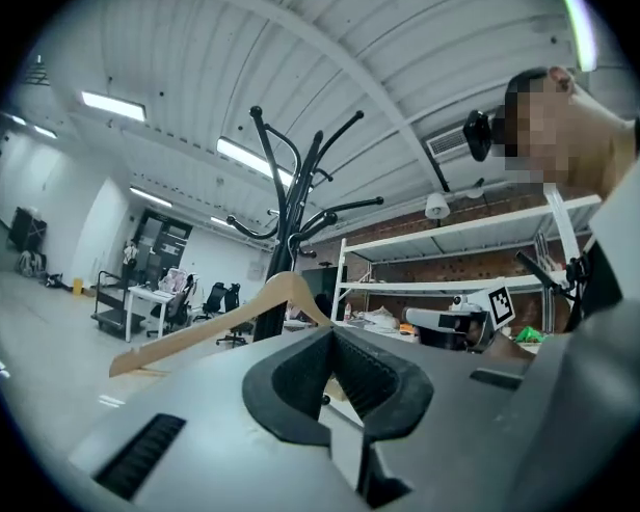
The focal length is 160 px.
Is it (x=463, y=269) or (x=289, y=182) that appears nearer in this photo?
(x=463, y=269)

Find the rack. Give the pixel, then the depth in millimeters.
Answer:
(289,213), 321 millimeters

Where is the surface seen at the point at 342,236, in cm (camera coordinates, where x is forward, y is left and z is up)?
(305.1, -44.0, 39.1)

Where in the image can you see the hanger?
[216,324]

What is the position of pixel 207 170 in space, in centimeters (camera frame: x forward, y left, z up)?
(220.6, 197.9, 147.1)

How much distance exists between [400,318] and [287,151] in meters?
2.493

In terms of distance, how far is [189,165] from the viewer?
2.061m

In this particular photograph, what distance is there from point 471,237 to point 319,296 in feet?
6.489

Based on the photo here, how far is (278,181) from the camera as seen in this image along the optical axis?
0.289 m

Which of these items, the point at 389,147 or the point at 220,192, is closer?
the point at 389,147

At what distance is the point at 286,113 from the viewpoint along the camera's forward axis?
126.5 centimetres

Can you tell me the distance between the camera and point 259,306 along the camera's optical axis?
0.223m

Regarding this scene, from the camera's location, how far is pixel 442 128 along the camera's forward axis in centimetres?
102.5

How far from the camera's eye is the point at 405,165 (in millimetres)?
1613

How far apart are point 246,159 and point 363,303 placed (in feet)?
7.596

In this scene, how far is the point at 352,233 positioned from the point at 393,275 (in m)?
1.207

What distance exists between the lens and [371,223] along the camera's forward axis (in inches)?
99.81

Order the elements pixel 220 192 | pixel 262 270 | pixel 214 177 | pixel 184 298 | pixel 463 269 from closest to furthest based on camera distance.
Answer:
pixel 463 269 → pixel 184 298 → pixel 214 177 → pixel 220 192 → pixel 262 270

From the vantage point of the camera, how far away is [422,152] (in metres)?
1.183
